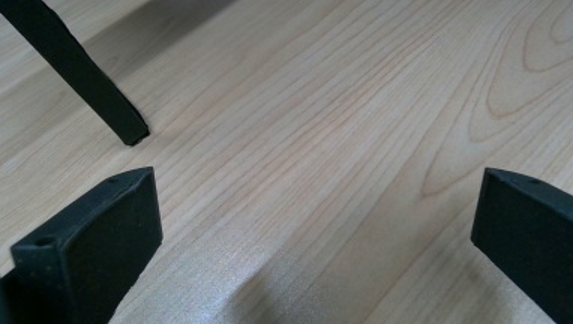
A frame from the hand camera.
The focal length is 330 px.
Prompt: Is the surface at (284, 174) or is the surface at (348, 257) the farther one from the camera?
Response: The surface at (284, 174)

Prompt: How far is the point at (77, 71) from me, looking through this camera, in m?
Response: About 0.161 metres

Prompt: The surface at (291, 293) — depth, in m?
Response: About 0.134 metres

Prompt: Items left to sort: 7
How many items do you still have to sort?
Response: I have 7 items left to sort.

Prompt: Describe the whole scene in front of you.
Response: I see a pale wood-grain surface filling most of the view, with a soft sheen and some shadows on it. My two black gripper fingers show at the lower left and the right edge. A thin, dark, straight piece reaches in from the upper left corner.

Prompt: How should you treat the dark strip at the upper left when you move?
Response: Avoid bumping it.

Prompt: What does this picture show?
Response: It shows a light wood-grain surface between two black gripper fingers, with a narrow dark bar coming in from the upper left.

